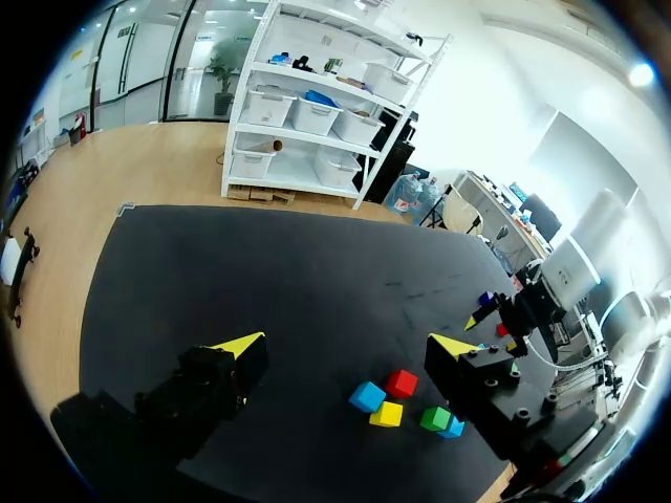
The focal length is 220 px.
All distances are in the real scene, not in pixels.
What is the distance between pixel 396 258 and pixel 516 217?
2.41 meters

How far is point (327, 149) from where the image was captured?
5.398 ft

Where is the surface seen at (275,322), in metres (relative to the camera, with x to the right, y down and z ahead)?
(-0.094, 0.088, 0.275)

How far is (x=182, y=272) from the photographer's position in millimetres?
253

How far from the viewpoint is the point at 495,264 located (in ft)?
2.39

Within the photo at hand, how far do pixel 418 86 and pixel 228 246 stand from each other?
1555 mm

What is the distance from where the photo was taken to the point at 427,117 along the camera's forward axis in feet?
5.89

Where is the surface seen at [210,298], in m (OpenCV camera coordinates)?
(-0.182, 0.057, 0.254)

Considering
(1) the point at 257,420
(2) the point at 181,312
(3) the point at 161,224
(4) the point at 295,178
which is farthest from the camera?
(4) the point at 295,178

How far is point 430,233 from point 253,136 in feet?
4.48

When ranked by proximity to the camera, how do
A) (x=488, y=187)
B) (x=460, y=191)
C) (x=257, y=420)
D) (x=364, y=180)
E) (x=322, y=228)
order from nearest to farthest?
(x=257, y=420)
(x=322, y=228)
(x=364, y=180)
(x=488, y=187)
(x=460, y=191)

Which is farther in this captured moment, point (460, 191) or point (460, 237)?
point (460, 191)

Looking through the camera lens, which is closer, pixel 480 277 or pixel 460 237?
pixel 480 277

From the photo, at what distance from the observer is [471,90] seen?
1.56m

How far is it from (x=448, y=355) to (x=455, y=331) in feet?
1.26

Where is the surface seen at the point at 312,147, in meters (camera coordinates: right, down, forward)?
(-0.288, -0.960, 1.764)

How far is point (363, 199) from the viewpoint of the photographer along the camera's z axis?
204.0 cm

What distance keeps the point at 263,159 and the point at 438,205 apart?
1477 mm

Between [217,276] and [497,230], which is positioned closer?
[217,276]

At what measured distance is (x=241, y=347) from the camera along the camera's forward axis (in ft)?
0.27

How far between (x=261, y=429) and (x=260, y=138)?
157.8 cm

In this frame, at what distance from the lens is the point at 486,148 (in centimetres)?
215.1

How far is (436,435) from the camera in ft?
0.77
